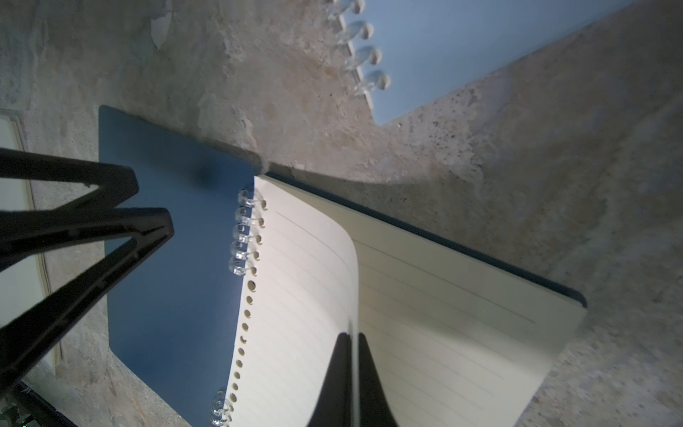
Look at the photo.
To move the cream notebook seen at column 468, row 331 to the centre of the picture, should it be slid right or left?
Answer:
left
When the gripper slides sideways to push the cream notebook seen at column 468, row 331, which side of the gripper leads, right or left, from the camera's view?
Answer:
right
